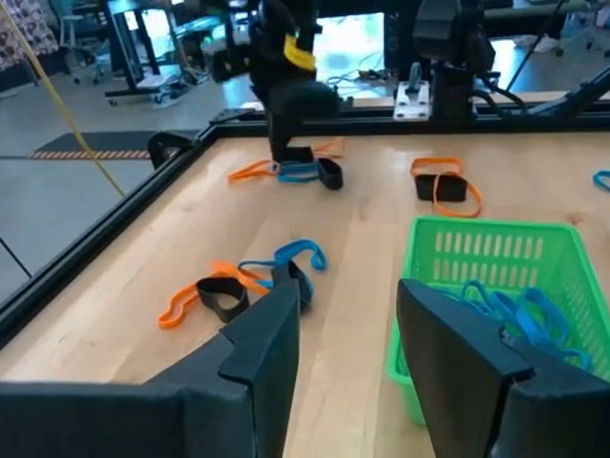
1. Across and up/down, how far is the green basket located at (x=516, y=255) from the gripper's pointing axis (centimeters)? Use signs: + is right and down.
(14.1, 6.4)
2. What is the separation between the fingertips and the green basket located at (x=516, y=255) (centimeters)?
24.2
